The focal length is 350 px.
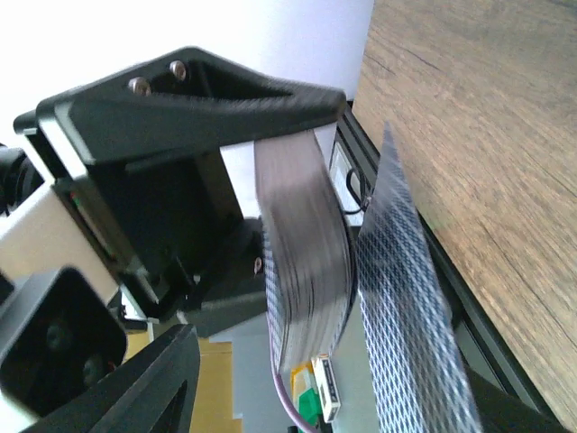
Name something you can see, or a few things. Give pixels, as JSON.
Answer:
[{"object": "loose card", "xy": [410, 307]}]

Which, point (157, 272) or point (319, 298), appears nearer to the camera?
point (319, 298)

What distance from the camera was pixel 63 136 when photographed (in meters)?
0.107

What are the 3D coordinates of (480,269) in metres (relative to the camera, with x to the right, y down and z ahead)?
(0.143, 0.039, 0.258)

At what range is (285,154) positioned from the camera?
0.304 feet

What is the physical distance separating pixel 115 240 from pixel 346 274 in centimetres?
8.8

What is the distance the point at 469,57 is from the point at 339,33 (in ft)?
0.940

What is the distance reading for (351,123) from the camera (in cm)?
53.1

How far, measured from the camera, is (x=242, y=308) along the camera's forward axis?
14.0 centimetres

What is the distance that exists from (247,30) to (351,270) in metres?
0.489

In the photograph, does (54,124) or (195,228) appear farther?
(195,228)

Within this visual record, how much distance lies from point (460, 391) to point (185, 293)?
0.122 metres

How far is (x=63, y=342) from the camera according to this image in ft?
0.323

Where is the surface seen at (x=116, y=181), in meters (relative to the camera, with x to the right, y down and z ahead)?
(-0.057, -0.012, 0.117)

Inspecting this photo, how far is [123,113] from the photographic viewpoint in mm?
99

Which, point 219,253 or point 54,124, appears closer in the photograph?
point 54,124

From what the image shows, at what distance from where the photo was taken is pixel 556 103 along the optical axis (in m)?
0.194

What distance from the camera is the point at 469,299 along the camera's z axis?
27.2 cm
